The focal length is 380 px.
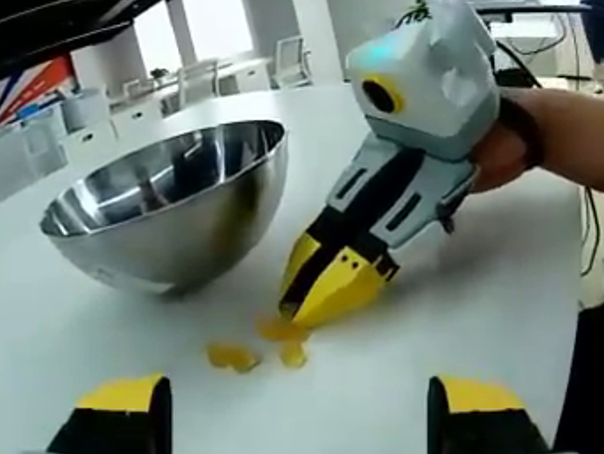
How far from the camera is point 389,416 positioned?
5.93 inches

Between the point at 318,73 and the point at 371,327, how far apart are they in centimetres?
430.7

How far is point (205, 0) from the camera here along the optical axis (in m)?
4.660

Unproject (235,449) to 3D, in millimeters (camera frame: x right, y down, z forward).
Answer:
(-31, 104, 151)

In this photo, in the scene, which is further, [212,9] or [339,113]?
[212,9]

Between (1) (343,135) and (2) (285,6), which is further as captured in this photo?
(2) (285,6)

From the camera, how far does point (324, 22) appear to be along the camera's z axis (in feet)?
13.124

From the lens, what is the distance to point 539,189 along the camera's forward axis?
278mm

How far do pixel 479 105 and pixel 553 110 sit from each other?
95 millimetres

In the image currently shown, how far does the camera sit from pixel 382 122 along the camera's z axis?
22.2 cm

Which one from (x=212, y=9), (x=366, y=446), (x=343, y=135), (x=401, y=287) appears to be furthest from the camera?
(x=212, y=9)

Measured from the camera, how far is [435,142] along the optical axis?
0.193m

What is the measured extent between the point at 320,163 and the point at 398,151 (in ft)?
0.760

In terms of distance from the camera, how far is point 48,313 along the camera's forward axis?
0.930 ft

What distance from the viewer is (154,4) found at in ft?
16.626

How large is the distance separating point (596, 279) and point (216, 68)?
109.20 inches

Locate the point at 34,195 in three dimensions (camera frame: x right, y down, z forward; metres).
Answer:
(-0.667, -0.068, 0.755)

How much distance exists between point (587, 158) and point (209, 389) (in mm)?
300

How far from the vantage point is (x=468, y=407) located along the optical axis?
3.39 inches

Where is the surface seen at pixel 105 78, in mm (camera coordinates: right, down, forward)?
(-3712, -2727, 5903)

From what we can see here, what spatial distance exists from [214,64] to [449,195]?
2.854 meters

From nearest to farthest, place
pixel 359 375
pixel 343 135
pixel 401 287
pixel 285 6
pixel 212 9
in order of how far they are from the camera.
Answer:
pixel 359 375 → pixel 401 287 → pixel 343 135 → pixel 285 6 → pixel 212 9

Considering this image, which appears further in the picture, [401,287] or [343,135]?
[343,135]
